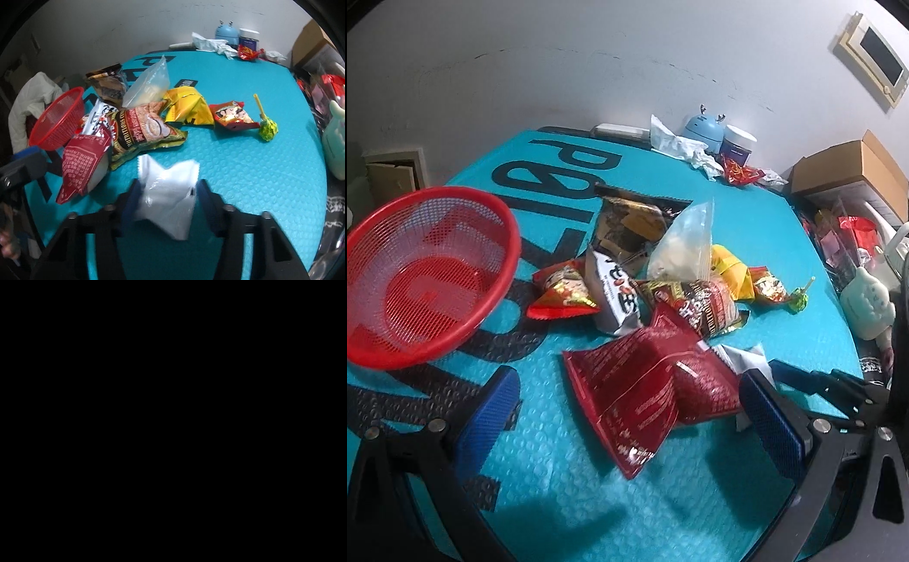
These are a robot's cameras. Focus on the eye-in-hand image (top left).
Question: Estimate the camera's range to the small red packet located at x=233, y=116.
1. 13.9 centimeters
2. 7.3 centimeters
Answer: 1. 13.9 centimeters

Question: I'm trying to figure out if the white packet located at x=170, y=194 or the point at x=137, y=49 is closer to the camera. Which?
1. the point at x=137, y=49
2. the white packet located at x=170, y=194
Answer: 2. the white packet located at x=170, y=194

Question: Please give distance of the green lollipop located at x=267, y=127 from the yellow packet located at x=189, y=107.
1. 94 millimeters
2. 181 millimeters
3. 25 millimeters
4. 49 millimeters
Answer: 1. 94 millimeters

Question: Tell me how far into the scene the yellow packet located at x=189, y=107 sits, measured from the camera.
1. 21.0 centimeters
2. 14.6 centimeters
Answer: 2. 14.6 centimeters

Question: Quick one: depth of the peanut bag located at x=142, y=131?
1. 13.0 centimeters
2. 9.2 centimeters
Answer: 1. 13.0 centimeters

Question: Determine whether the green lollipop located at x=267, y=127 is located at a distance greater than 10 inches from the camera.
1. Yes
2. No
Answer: 2. No

